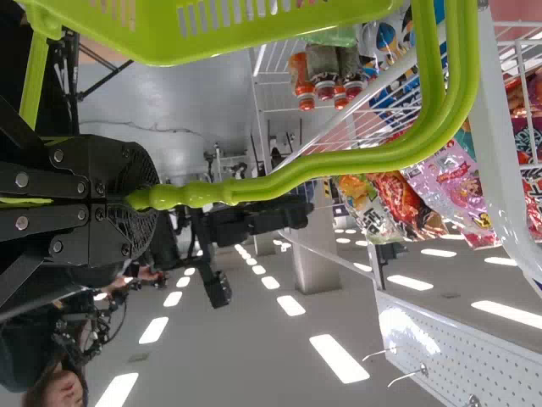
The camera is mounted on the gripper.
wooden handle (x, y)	Not visible.
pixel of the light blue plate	Not in this picture.
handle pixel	[339, 164]
